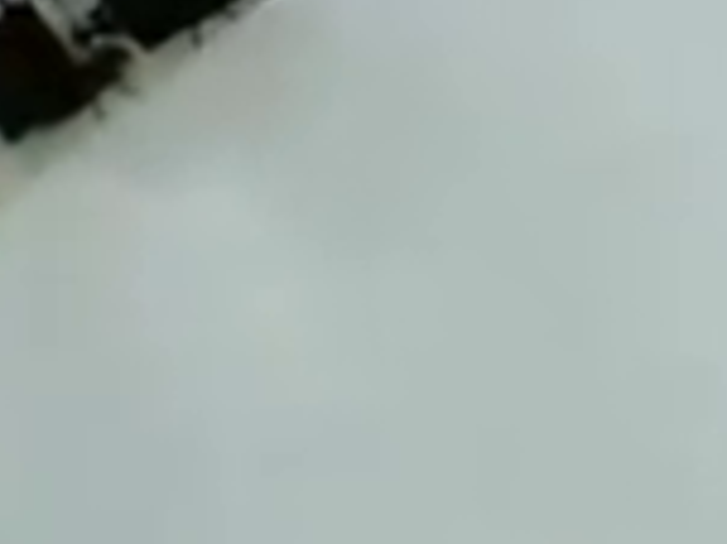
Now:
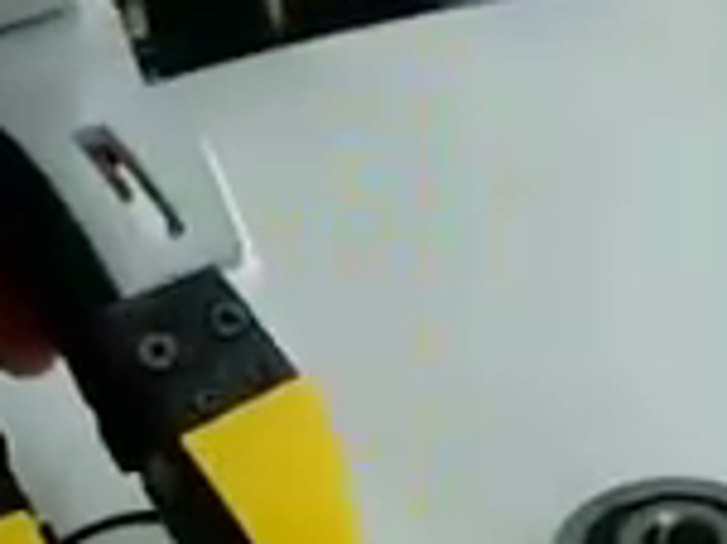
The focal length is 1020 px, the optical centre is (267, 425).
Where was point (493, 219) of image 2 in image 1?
[591, 199]
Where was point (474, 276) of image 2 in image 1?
[607, 309]
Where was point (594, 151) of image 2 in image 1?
[665, 54]
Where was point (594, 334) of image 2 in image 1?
out of view
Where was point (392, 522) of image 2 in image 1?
out of view
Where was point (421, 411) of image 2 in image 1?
out of view
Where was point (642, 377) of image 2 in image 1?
out of view
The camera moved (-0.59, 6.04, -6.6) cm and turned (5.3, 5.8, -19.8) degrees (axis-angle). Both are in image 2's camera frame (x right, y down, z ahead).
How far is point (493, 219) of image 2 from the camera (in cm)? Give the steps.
In image 1: (591, 199)
Lens distortion: too large to triangulate
Estimated depth ≈ 32.6 cm
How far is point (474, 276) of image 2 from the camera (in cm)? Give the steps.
In image 1: (607, 309)
Lens distortion: too large to triangulate
Estimated depth ≈ 28.9 cm
